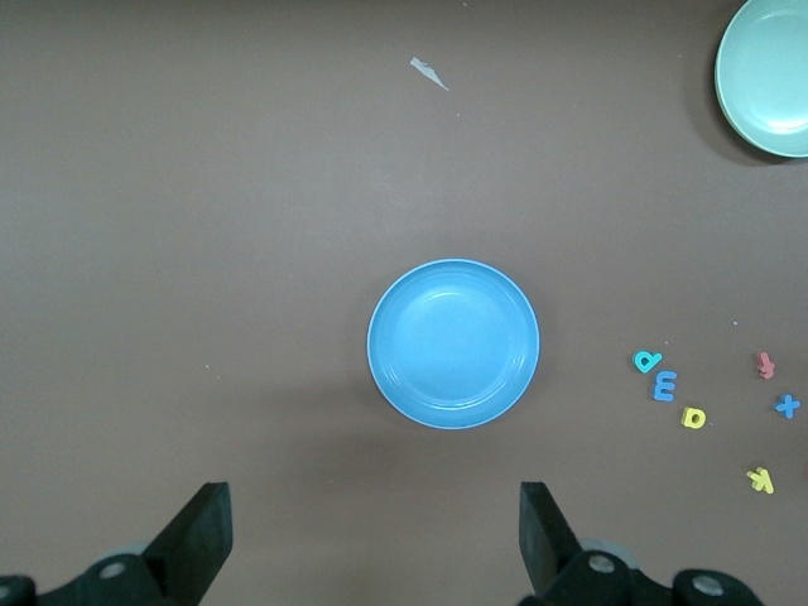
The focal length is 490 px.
Let's figure out how wide the blue plate seen at [452, 335] is.
1. 0.129 m 2. 0.056 m 3. 0.085 m 4. 0.196 m
=> 4.
